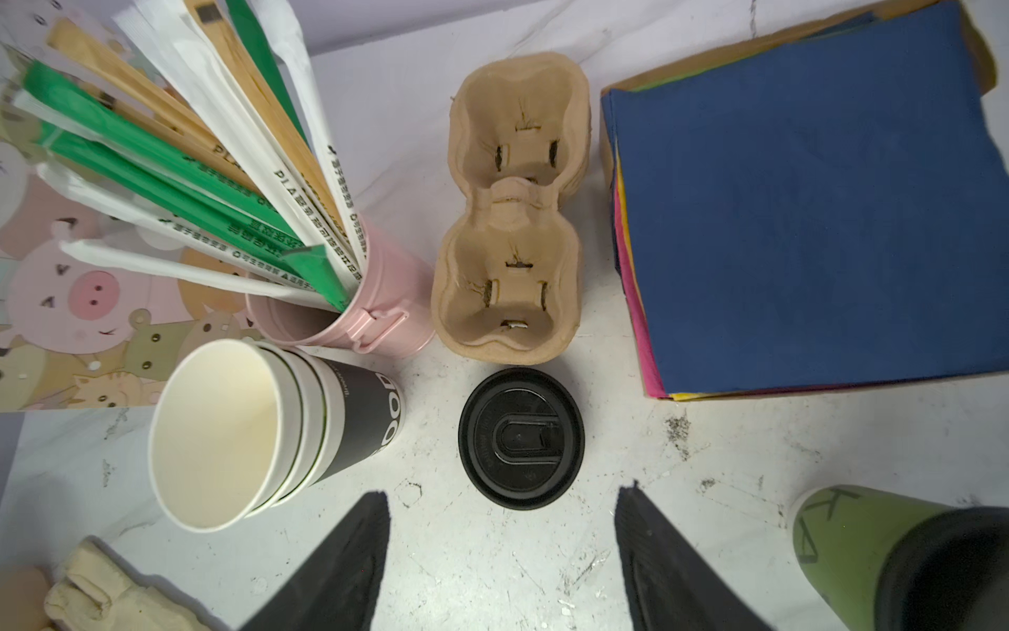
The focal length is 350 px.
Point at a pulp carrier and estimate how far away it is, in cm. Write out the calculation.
Position in the image: (513, 219)
Endpoints: (503, 363), (520, 56)
Apparent size = √((520 - 503)² + (363 - 56)²) = 307 px
Physical size ≈ 22.8 cm
Distance from the camera = focal length · physical size / apparent size = 350 · 22.8 / 307 = 26.0 cm
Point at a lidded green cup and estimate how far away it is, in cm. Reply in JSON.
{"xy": [852, 551], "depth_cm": 16.4}
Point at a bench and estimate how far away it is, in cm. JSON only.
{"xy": [710, 464], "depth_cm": 24.4}
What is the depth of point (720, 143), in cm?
23.2
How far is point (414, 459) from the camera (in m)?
0.301
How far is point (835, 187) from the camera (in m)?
0.210
